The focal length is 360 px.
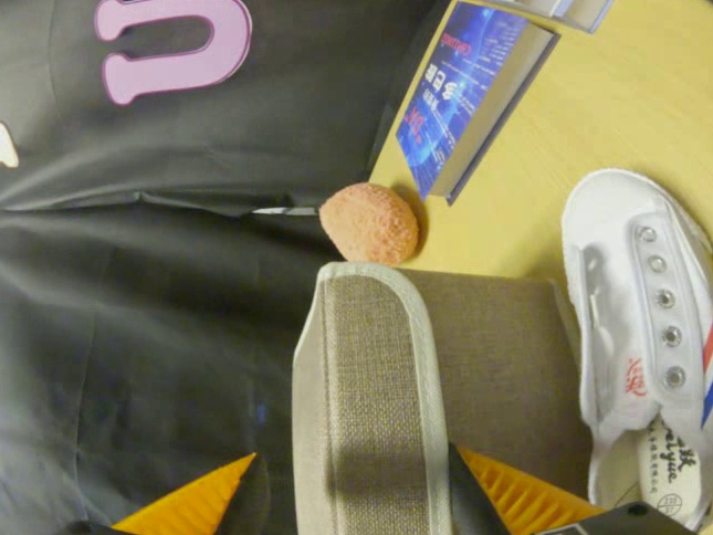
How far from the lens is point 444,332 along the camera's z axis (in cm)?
18.1

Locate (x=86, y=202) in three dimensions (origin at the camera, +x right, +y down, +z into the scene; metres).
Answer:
(-0.742, -0.241, 0.794)

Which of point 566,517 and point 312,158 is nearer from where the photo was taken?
point 566,517

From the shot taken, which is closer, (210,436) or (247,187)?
(210,436)

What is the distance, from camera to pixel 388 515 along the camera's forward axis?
107 mm

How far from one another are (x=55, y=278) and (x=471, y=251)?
90.0 cm

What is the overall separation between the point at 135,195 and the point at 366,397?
93.7cm

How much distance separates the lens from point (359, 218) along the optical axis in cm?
47.9

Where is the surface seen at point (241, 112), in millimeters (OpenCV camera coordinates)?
(-244, -396, 696)

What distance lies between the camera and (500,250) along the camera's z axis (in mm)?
319

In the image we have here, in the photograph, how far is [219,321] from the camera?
697 mm

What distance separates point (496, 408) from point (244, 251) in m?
0.743

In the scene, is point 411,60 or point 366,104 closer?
point 411,60

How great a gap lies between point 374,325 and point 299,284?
0.649 meters

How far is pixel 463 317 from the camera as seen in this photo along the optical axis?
0.620 ft

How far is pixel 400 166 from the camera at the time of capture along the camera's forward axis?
23.14 inches

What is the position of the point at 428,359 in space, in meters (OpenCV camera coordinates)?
(0.031, 0.045, 0.149)

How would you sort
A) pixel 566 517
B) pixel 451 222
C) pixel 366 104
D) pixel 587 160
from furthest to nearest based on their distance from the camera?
pixel 366 104 → pixel 451 222 → pixel 587 160 → pixel 566 517

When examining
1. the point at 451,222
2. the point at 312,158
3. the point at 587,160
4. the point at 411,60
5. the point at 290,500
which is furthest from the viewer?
the point at 312,158

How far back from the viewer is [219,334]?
67.8 cm

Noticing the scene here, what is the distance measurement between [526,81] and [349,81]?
485mm

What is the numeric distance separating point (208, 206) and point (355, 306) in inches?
32.62

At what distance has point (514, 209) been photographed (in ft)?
0.993
